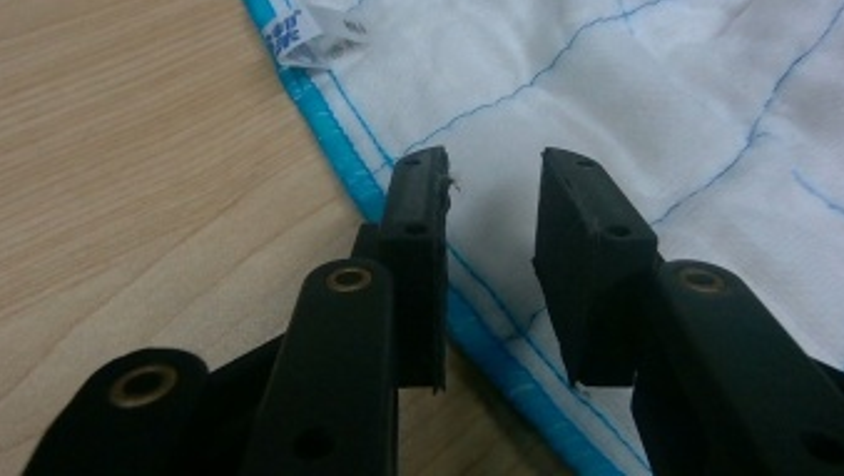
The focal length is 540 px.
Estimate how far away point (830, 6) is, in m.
0.14
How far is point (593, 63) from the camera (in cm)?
12.3
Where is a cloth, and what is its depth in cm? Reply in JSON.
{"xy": [700, 31], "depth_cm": 14.5}
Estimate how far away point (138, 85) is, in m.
0.14
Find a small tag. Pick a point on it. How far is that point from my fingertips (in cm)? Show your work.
Where the fingertips would meet: at (492, 208), depth ≈ 11.2 cm
Small tag: at (317, 33), depth ≈ 13.9 cm
Ahead = object depth - fingertip depth = 13.9 - 11.2 = 2.7 cm
Right of the fingertips ≈ -4.3 cm
Down from the fingertips ≈ -4.3 cm
Distance = √(ahead² + right² + down²) = √(2.7² + (-4.3)² + (-4.3)²) = 6.7 cm
